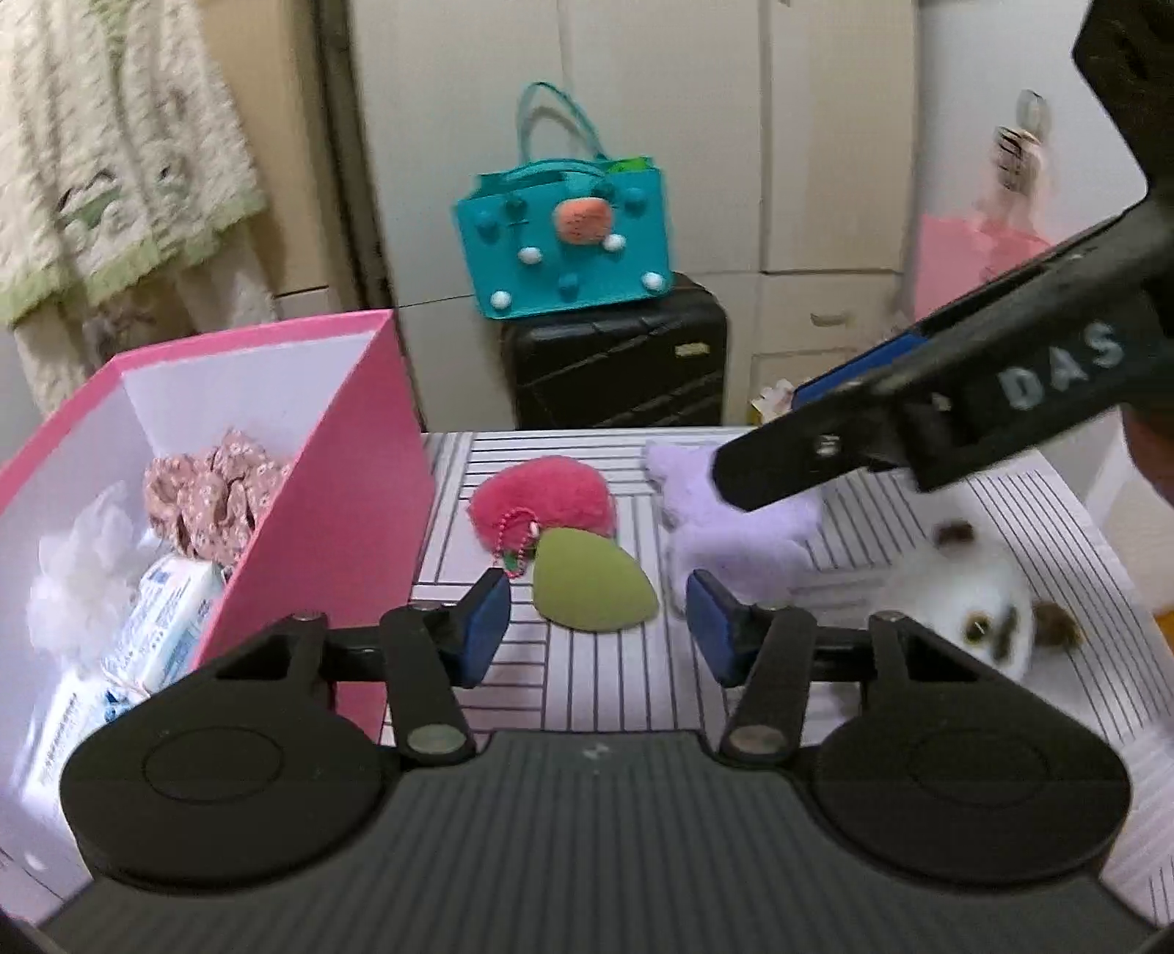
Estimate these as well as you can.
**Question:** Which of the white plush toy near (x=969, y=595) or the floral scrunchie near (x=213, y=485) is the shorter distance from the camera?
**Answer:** The white plush toy.

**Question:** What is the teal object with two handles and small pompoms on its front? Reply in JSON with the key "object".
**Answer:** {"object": "bag"}

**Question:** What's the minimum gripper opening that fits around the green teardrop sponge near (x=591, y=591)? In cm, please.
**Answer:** 5.1 cm.

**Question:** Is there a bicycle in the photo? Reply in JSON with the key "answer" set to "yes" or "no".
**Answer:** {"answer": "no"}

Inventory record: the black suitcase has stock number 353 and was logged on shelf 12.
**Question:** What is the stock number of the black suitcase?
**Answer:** Stock number 353

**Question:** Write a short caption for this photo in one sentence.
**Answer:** A gripper hovers over a striped tabletop scattered with soft, colourful items.

